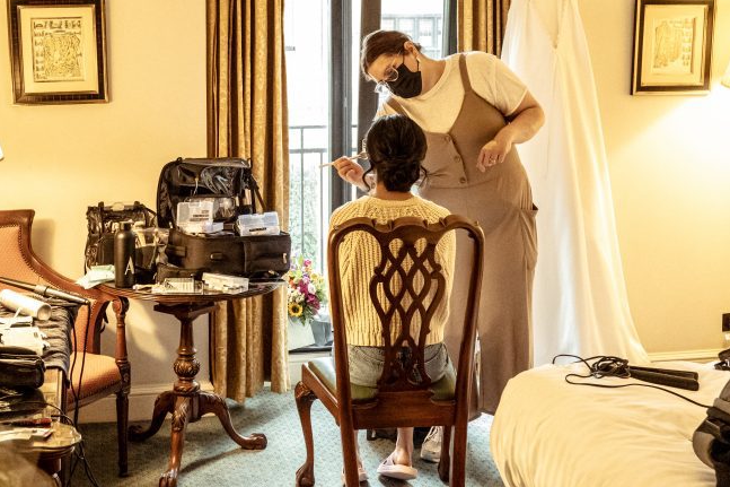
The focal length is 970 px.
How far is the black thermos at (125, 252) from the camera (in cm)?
330.7
